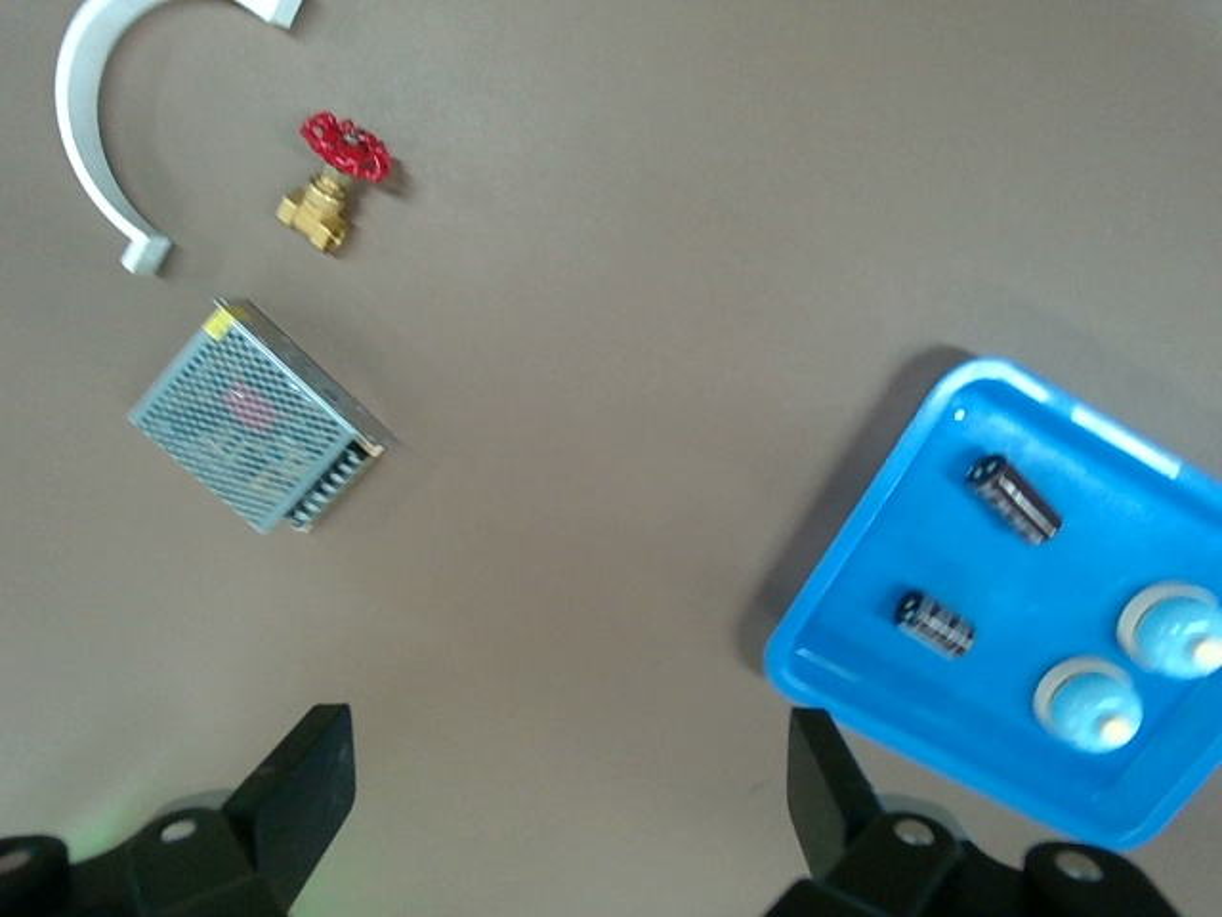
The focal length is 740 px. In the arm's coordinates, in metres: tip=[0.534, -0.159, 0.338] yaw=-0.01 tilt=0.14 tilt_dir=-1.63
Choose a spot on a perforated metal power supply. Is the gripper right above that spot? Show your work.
Perforated metal power supply: at (243, 409)
Going straight down, the gripper lands at: (605, 442)
Offset right in the picture ≈ -0.227 m
Offset up in the picture ≈ 0.032 m
Picture right, in the arm's axes = (cos(yaw), sin(yaw)) = (cos(-0.01), sin(-0.01)) = (1.000, -0.010)
Picture up, in the arm's axes = (-sin(yaw), cos(yaw)) = (0.010, 1.000)
Move = offset right * picture right + offset up * picture up = -0.227 * (1.000, -0.010) + 0.032 * (0.010, 1.000) = (-0.227, 0.034) m
Target = tip + move = (0.534, -0.159) + (-0.227, 0.034) = (0.307, -0.125) m
Distance to move = sqrt((-0.227)^2 + 0.034^2) = 0.230 m
Lined up (within 0.02 m)? 0.230 >= 0.02, so no
